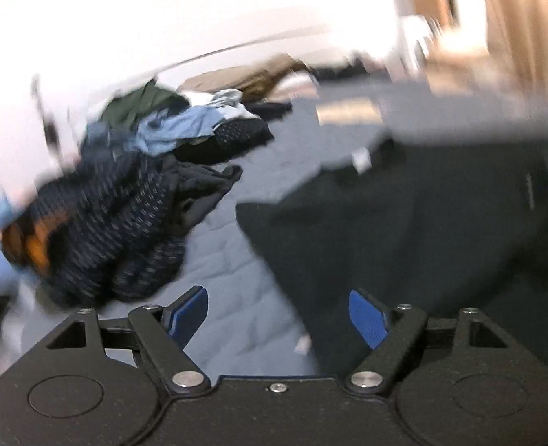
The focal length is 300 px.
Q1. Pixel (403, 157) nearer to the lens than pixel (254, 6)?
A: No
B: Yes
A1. B: Yes

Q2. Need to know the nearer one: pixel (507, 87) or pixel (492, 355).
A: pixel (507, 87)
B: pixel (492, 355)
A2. B: pixel (492, 355)

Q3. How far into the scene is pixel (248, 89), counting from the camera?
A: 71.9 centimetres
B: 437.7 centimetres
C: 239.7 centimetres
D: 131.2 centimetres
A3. D: 131.2 centimetres

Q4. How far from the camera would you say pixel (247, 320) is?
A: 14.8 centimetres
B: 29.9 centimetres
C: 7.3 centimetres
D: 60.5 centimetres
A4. B: 29.9 centimetres

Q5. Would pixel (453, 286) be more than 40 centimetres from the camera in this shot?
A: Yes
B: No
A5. B: No

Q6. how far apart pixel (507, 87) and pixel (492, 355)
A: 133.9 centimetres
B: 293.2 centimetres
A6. A: 133.9 centimetres

